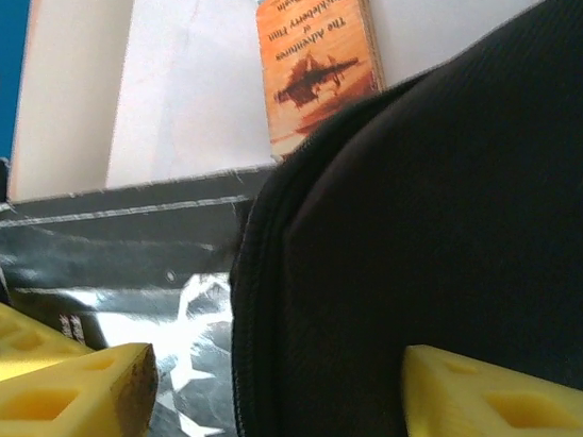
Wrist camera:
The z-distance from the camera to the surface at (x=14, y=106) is 0.626 metres.
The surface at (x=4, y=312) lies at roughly 0.154 metres from the camera.
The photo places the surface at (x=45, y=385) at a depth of 0.069 metres.
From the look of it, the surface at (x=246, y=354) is 0.081 metres from the camera.
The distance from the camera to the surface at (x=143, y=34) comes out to 0.629 metres.
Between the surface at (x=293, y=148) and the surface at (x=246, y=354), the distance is 0.299 metres.
